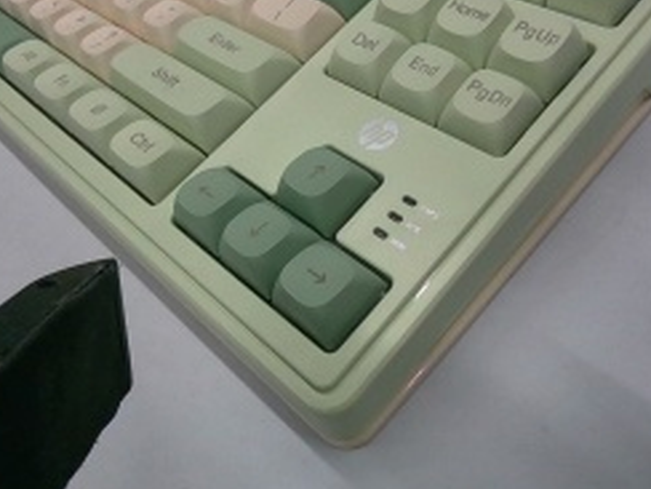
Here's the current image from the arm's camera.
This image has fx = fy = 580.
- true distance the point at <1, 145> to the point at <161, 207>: 10.6 centimeters
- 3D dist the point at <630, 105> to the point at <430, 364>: 8.4 centimeters
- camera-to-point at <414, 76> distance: 13.8 centimeters
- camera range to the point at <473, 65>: 14.0 centimeters
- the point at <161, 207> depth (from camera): 14.8 centimeters
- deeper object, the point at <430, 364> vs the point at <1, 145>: the point at <1, 145>
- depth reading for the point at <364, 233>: 12.6 centimeters
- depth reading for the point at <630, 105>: 14.4 centimeters
